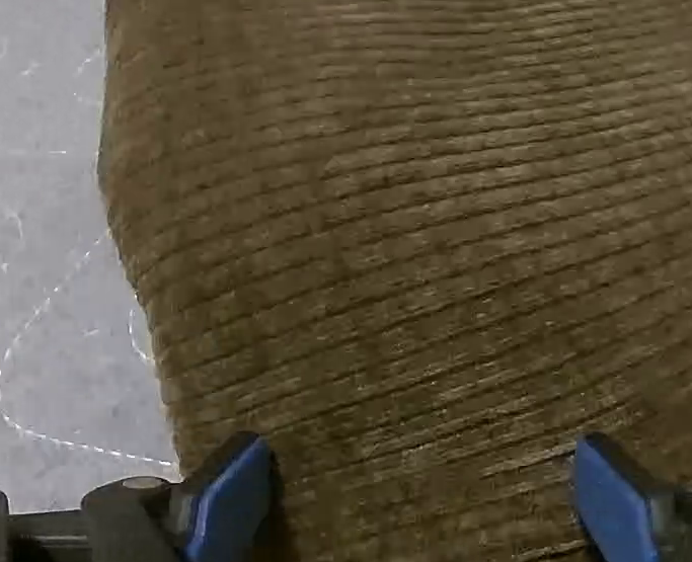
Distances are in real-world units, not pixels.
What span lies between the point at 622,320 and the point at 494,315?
0.031 metres

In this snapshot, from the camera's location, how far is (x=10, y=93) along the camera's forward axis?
1.137ft

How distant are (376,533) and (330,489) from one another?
0.51 inches

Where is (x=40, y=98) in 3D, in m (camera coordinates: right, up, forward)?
(-0.149, 0.087, 0.339)

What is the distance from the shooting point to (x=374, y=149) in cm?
18.2

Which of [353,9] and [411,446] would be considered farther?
[353,9]

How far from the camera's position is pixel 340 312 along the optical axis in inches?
6.63

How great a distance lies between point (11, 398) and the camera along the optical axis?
0.794 feet

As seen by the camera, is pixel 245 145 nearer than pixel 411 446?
No

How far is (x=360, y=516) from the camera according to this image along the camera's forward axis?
0.150m

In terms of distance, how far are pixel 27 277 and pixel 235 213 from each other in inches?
5.45

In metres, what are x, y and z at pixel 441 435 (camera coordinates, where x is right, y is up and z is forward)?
(0.020, -0.033, 0.156)

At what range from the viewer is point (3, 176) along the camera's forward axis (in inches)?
12.17

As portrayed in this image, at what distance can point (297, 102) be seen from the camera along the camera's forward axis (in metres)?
0.190

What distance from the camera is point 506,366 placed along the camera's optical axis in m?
0.164

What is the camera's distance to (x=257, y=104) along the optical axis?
0.622 feet

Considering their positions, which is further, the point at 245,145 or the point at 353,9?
the point at 353,9

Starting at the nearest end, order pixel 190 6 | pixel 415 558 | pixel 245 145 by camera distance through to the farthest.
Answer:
pixel 415 558 < pixel 245 145 < pixel 190 6

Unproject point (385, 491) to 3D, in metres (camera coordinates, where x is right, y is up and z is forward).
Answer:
(0.008, -0.043, 0.151)

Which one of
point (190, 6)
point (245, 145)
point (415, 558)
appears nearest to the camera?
point (415, 558)

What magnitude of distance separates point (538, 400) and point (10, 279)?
0.207 m

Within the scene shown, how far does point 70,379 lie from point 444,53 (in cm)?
16.0

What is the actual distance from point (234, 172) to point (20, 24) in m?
0.289
